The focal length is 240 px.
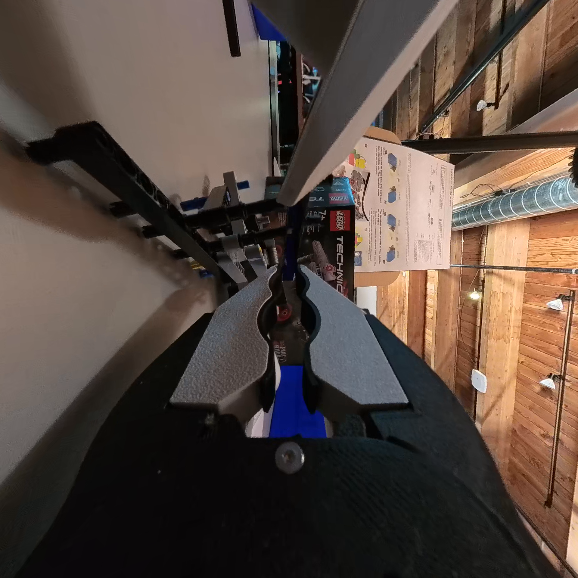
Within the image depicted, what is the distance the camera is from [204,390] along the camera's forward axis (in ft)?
0.218

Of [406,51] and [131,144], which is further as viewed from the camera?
[131,144]

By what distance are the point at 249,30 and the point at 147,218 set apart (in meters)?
0.380

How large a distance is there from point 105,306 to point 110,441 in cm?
4.1

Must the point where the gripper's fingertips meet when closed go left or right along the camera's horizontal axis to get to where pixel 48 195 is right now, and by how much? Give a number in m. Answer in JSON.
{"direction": "left", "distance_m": 0.061}

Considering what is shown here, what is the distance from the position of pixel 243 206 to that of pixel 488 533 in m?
0.108

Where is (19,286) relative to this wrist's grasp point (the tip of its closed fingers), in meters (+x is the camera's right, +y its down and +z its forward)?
(-0.061, 0.014, -0.098)

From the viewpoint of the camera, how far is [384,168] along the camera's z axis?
1.749 feet

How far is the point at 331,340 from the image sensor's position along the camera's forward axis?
83 mm

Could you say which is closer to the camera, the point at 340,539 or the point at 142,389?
the point at 340,539

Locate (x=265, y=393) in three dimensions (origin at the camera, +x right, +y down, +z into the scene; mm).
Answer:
(-7, 32, 73)

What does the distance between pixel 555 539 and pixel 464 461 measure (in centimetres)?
483.8

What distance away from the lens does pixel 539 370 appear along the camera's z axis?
2.831 metres

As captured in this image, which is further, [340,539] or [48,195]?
[48,195]

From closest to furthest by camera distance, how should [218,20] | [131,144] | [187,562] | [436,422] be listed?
[187,562] → [436,422] → [131,144] → [218,20]

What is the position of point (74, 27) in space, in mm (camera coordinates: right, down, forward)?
(-62, -75, 70)

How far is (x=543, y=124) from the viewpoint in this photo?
1.666m

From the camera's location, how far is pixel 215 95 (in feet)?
0.596

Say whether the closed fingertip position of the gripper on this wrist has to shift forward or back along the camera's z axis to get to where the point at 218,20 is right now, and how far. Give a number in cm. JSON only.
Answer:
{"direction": "forward", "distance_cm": 4.0}

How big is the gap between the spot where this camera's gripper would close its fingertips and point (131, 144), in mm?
94

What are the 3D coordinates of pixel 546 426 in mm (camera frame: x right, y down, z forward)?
(2948, 1576, 2776)

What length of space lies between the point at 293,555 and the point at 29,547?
0.065 meters

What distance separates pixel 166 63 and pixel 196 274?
0.104 m

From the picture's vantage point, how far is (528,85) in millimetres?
2776

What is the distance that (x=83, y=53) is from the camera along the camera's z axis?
7.3 cm

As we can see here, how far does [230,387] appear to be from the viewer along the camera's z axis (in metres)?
0.067

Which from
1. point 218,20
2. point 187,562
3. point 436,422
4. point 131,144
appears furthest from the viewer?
point 218,20
